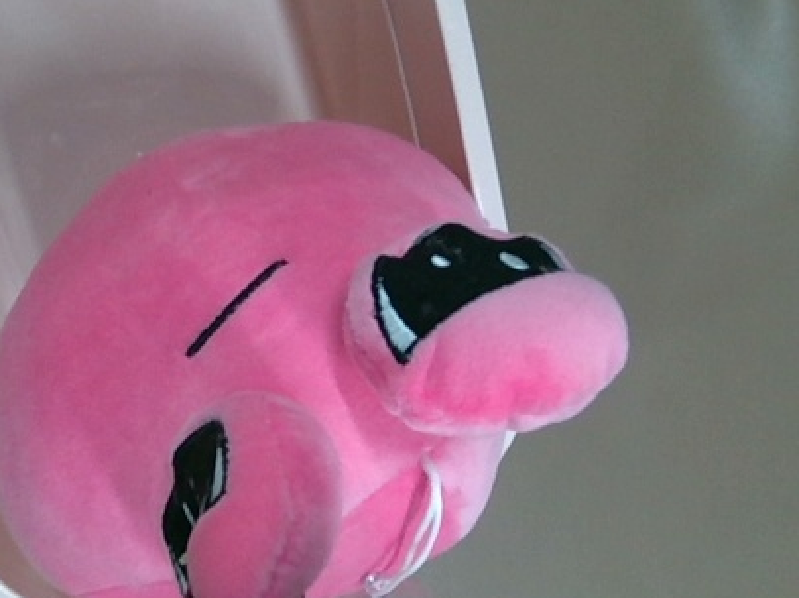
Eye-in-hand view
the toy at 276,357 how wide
approximately 15.7cm
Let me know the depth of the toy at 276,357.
approximately 18.7cm
